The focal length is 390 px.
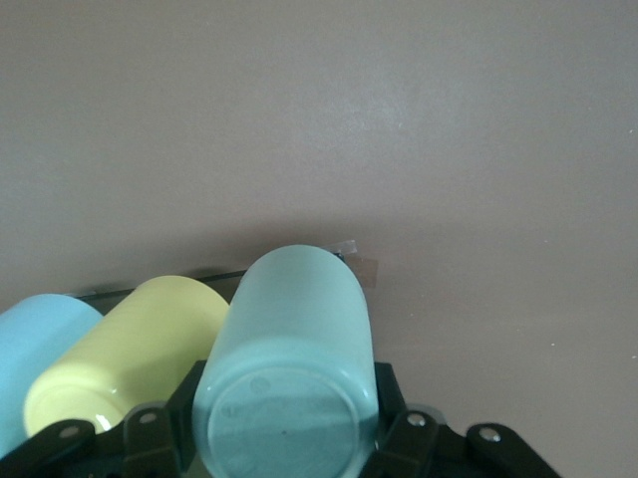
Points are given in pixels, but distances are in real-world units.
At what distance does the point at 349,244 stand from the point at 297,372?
0.204 meters

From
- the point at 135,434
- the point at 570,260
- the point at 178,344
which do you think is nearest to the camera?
the point at 135,434

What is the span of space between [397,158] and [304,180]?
0.239 feet

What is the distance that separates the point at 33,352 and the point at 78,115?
0.187 meters

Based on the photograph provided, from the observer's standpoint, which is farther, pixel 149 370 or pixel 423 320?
pixel 423 320

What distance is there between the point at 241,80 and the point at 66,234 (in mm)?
186

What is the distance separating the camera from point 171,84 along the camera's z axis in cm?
28.7

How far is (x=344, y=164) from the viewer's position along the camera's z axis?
0.296 meters

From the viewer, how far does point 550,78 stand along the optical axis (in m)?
0.285

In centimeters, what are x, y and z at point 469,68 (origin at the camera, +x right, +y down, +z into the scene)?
(10.9, -12.8, 28.4)

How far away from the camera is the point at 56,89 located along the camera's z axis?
0.289 meters

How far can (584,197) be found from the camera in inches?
11.76

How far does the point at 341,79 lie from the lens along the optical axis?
286mm

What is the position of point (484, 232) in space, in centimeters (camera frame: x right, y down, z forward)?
(12.9, -0.6, 30.4)

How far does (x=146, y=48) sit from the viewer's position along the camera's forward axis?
0.284 meters

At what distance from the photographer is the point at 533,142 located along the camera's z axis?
292mm

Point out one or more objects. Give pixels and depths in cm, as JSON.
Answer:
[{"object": "sage green cup", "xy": [289, 349], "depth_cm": 10.9}]

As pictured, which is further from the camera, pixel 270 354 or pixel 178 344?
pixel 178 344
